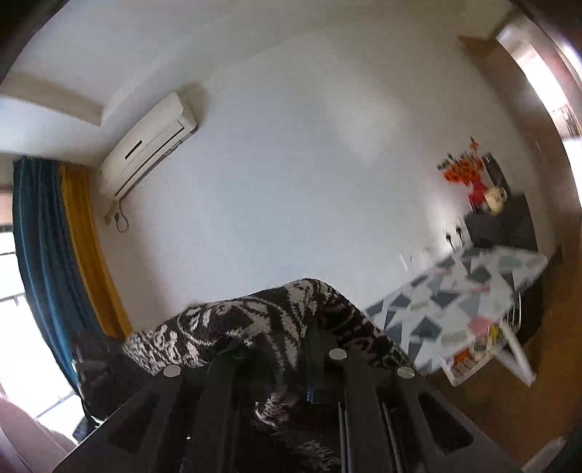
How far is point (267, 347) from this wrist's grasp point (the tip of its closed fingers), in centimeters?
5.2

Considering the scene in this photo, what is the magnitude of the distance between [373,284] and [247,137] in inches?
36.11

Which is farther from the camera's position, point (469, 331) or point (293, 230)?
point (293, 230)

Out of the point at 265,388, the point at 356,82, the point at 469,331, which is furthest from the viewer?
the point at 356,82

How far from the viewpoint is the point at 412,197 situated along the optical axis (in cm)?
89.6

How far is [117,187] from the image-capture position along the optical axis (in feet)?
3.450

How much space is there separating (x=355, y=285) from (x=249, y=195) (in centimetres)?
63.3

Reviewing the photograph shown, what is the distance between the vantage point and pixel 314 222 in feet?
3.189

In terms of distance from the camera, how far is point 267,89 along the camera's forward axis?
93.8cm

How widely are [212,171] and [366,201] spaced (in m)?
0.740

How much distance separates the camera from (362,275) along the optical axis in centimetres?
96.7

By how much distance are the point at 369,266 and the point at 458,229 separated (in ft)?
1.721

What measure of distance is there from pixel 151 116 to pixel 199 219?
2.254 ft

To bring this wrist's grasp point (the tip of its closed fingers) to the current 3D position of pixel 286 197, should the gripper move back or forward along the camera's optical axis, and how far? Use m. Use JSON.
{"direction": "forward", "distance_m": 0.851}

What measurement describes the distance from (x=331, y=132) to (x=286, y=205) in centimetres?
40.8

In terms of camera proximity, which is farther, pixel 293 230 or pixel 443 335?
pixel 293 230

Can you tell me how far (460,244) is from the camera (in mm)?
888

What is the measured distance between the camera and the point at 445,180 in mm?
851

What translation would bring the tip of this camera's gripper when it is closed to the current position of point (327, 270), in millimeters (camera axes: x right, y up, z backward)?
(173, -61, -853)

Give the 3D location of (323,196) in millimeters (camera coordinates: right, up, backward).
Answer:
(155, 229, -959)

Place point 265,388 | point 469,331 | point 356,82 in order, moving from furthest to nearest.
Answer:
1. point 356,82
2. point 469,331
3. point 265,388

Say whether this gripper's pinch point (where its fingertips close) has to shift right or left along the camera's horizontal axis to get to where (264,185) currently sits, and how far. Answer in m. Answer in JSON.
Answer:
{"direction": "left", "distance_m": 0.107}

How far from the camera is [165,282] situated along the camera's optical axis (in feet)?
3.536

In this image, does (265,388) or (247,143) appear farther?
(247,143)

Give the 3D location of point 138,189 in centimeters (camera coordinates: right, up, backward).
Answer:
(-88.2, 35.0, -107.2)

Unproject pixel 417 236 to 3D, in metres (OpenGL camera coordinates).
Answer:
(0.600, 0.057, -0.917)

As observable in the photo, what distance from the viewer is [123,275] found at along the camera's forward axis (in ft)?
3.646
